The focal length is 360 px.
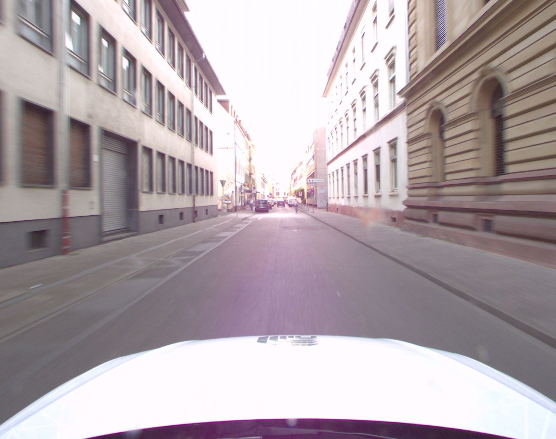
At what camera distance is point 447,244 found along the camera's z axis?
35.3 ft

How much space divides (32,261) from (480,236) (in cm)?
1127

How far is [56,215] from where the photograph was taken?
980 cm

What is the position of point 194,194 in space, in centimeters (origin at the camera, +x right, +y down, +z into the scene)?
(-558, -168, 2450)

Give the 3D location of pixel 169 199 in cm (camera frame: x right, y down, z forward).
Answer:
(-574, -110, 1927)

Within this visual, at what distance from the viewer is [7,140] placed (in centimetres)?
803

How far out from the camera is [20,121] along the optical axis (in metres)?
8.37

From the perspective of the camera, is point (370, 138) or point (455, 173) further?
point (370, 138)

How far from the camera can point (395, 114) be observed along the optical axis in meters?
17.3

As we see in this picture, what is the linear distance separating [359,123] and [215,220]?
13.2 metres

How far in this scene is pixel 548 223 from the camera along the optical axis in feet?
23.4

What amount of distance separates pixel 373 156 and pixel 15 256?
18.5 m

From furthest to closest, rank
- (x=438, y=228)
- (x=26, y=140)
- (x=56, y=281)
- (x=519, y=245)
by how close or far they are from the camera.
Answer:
(x=438, y=228) → (x=26, y=140) → (x=519, y=245) → (x=56, y=281)

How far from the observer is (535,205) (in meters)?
7.43

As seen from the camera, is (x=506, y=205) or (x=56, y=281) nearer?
(x=56, y=281)

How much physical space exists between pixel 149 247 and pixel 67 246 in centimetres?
284

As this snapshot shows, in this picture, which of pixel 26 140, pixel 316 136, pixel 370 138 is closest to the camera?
pixel 26 140

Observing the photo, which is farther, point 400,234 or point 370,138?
point 370,138

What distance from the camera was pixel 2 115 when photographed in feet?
25.5

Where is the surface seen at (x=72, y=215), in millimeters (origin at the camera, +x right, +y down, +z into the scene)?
(-5887, -150, 10528)

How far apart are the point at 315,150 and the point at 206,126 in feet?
116

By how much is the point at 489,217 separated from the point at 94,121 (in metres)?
12.0

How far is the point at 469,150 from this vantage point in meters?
10.4
